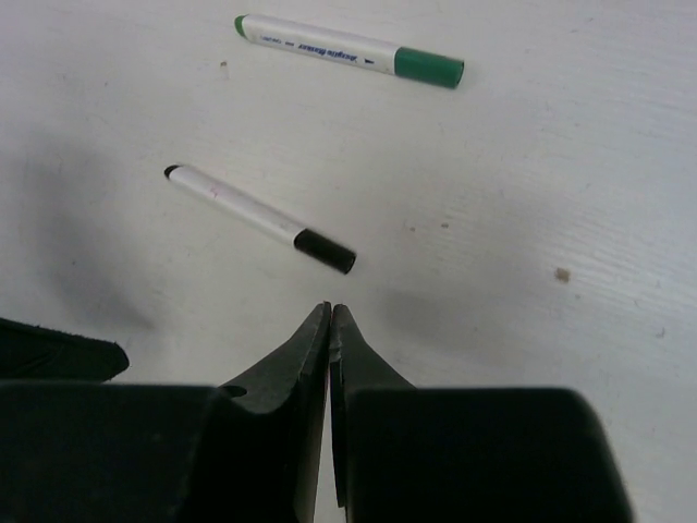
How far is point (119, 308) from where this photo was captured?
0.269 m

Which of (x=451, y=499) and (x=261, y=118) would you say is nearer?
(x=451, y=499)

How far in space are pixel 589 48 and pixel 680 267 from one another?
9.8 cm

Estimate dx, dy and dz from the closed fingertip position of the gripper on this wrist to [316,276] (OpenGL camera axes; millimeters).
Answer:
(-11, 12, -73)

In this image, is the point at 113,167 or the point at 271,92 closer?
the point at 271,92

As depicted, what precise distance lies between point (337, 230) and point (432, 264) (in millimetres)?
51

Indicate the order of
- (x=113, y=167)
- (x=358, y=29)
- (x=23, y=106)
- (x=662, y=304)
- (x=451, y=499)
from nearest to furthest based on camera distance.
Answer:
(x=451, y=499), (x=662, y=304), (x=358, y=29), (x=113, y=167), (x=23, y=106)

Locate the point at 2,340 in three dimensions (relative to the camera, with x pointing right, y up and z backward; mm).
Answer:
(-151, -32, -183)

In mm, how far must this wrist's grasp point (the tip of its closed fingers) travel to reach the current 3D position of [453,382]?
85

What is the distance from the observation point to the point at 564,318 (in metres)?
0.185

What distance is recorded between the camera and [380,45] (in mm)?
199

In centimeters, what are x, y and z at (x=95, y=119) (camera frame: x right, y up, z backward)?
(-16.2, 9.5, -27.0)

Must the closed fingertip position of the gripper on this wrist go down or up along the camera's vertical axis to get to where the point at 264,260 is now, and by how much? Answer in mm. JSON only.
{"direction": "up", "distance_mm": 20}

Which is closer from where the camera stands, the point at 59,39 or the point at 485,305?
the point at 485,305

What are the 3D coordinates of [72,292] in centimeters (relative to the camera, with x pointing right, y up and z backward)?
(-18.5, -1.7, -28.2)

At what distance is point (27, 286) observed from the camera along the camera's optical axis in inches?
11.69

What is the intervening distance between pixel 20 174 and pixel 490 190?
313mm

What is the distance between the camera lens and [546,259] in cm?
18.6

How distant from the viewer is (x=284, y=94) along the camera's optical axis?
0.738ft

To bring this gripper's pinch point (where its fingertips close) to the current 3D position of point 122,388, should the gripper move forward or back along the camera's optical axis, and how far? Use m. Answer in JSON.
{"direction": "back", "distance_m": 0.114}

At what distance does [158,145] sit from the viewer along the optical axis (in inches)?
9.99

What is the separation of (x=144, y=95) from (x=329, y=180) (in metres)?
0.134

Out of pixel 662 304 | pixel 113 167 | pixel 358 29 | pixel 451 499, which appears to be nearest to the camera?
pixel 451 499

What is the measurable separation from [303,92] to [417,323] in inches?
5.19

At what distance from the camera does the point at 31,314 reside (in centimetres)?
29.7

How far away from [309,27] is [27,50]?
21.3 cm

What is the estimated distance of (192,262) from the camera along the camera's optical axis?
249 mm
